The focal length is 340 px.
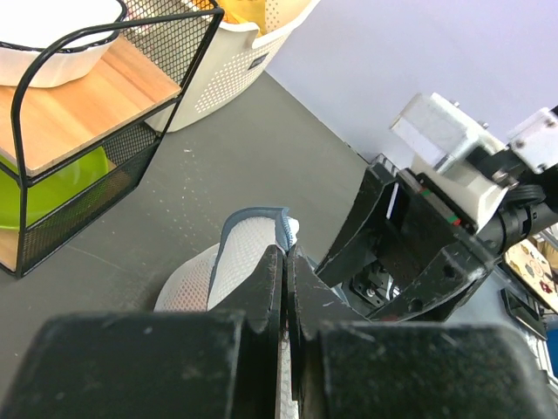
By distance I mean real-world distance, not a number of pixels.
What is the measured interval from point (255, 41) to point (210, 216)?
23.1cm

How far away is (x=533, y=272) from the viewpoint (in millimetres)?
915

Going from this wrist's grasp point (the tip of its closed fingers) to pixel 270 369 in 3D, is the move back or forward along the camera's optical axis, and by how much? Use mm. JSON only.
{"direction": "back", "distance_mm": 93}

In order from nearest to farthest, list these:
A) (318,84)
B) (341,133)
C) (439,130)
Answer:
(439,130), (318,84), (341,133)

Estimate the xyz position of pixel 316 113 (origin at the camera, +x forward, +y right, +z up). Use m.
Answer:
(0.783, 0.075, 0.223)

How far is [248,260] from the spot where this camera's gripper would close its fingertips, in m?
0.043

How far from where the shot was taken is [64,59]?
0.209 m

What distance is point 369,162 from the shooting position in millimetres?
825

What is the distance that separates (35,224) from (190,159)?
0.259 meters

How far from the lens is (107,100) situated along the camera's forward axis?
25.1 centimetres

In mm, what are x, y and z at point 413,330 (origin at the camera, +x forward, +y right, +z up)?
(33, 13, -12)

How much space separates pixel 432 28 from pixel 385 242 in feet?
1.798

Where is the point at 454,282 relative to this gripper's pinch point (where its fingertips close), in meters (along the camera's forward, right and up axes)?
(0.031, 0.090, -0.019)

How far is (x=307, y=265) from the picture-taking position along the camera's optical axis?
0.115 meters

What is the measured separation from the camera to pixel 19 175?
0.191m

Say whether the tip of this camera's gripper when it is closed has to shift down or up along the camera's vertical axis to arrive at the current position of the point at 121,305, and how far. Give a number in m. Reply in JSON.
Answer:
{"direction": "down", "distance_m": 0.078}

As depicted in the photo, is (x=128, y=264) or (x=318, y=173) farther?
(x=318, y=173)

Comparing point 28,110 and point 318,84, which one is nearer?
point 28,110

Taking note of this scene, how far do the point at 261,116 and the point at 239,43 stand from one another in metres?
0.247

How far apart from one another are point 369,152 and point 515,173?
2.146 feet

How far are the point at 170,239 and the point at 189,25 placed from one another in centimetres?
23.9

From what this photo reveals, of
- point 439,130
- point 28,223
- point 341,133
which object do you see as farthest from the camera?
point 341,133

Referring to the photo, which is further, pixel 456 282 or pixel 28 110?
pixel 28 110

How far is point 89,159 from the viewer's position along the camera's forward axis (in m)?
0.372

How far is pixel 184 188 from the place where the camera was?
0.458m

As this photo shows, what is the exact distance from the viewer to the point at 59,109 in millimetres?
225

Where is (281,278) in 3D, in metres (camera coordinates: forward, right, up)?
(0.103, -0.001, -0.021)
